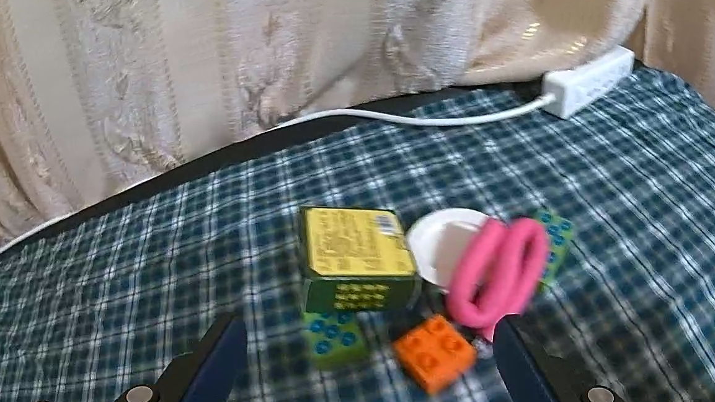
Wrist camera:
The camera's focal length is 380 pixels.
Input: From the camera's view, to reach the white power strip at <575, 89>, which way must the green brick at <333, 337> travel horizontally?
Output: Right.
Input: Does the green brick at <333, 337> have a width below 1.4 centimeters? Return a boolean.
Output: False
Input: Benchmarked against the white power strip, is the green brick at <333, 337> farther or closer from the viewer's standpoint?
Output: Closer.
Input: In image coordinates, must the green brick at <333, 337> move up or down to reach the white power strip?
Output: Up.
